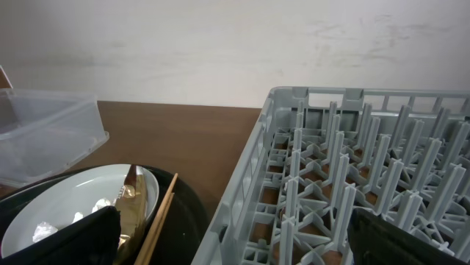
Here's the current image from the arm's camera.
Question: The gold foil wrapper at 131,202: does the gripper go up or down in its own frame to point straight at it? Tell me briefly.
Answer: It's down in the gripper's frame.

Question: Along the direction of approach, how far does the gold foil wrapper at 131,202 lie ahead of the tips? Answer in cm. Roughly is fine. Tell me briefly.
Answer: 17 centimeters in the pointing direction.

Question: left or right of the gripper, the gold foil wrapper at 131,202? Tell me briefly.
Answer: Pretty sure it's left.

